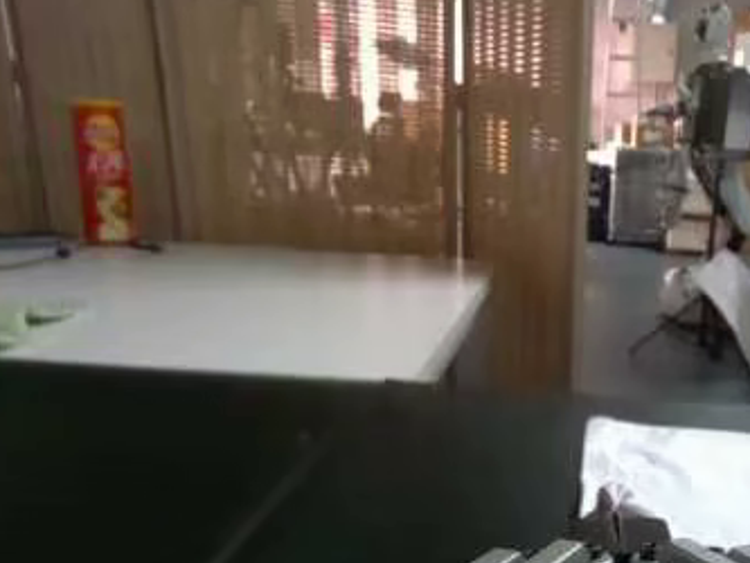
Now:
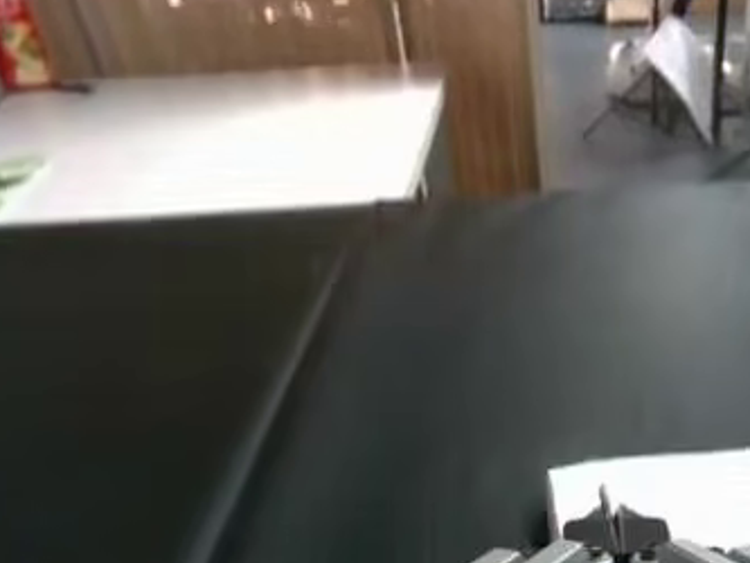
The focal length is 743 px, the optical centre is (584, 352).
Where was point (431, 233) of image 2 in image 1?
[436, 414]
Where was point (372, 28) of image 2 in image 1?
[437, 230]
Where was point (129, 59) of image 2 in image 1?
[207, 230]
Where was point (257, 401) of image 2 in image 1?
out of view
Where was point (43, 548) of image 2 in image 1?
out of view
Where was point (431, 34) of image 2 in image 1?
[488, 237]
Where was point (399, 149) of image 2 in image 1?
[429, 334]
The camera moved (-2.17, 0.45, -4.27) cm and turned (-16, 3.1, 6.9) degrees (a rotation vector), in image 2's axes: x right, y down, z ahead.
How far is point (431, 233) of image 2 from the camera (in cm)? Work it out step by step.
Match in image 1: (436, 414)
Lens distortion: small
With the camera's turn undone = (436, 414) rotated by (16, -3.1, -6.9) degrees = (387, 225)
Shift in x = 387 - 431 = -44 px
Pixels from centre = 387 - 584 = -197 px
Depth = (focal length * move right - pixels from centre * move ahead) / shift = (743 * (-2.17) - (-197) * (-4.27)) / (-44) = (-1612.31 - 841.19) / (-44) = -2453.5 / (-44) = 55.8 cm
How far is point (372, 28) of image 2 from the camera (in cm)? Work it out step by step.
Match in image 1: (437, 230)
Lens distortion: small
With the camera's turn undone = (437, 230) rotated by (16, -3.1, -6.9) degrees = (351, 22)
Shift in x = 351 - 372 = -21 px
Pixels from centre = 351 - 584 = -233 px
Depth = (focal length * move right - pixels from centre * move ahead) / shift = (743 * (-2.17) - (-233) * (-4.27)) / (-21) = (-1612.31 - 994.91) / (-21) = -2607.22 / (-21) = 124.2 cm
